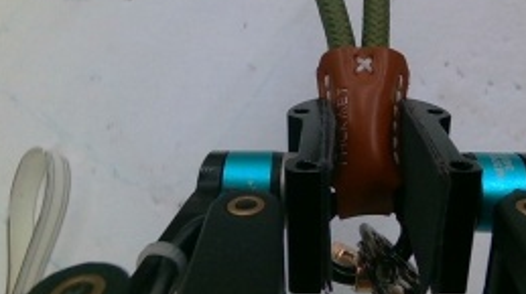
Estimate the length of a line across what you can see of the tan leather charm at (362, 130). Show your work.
Physical span ≈ 4.5 cm
Edges: (362, 47), (362, 213)
Span in pixels = 213 - 47 = 166 px
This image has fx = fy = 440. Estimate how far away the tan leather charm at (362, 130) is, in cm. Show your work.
Depth = focal length · physical span / span in pixels = 440 · 4.5 / 166 = 11.9 cm
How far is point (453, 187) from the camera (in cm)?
7.7
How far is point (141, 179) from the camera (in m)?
0.235
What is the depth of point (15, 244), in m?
0.221
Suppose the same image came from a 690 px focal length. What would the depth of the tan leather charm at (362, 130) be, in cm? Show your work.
Depth = focal length · physical span / span in pixels = 690 · 4.5 / 166 = 18.7 cm
